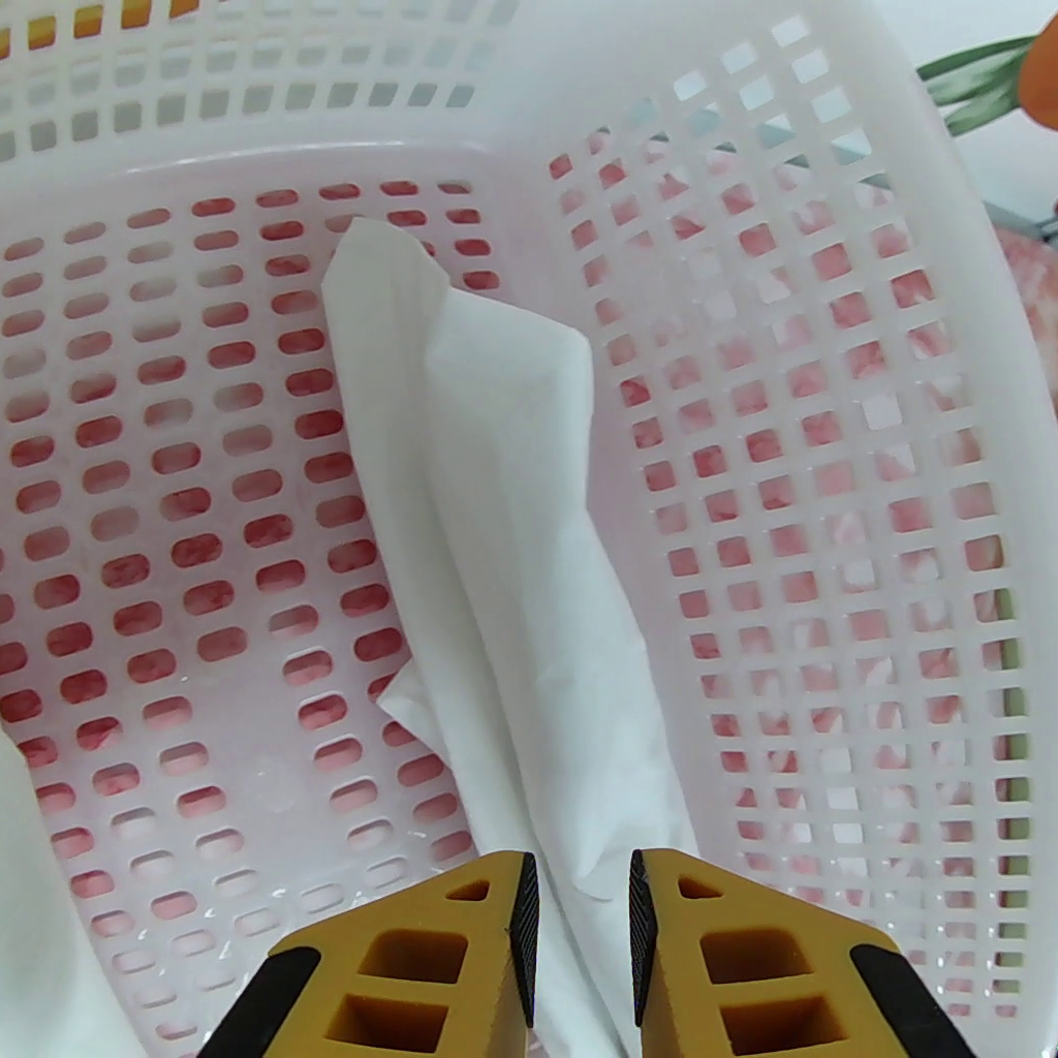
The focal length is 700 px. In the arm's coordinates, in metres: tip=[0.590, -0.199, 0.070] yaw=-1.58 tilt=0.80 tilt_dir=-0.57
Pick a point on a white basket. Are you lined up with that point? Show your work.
White basket: pixel (1033, 579)
Going straight down, the gripper lands at: (416, 785)
Error right in the image ≈ 0.086 m
Error up in the image ≈ 0.039 m
Image right, in the arm's axes = (cos(yaw), sin(yaw)) = (cos(-1.58), sin(-1.58)) = (-0.009, -1.000)
Image up, in the arm's axes = (-sin(yaw), cos(yaw)) = (1.000, -0.009)
Move = error right · image right + error up · image up = 0.086 · (-0.009, -1.000) + 0.039 · (1.000, -0.009) = (0.038, -0.086) m
Target = tip + move = (0.590, -0.199) + (0.038, -0.086) = (0.628, -0.285) m
Distance to move = √(0.038² + (-0.086)²) = 0.094 m
Lined up (within 0.02 m)? 0.094 ≥ 0.02, so no
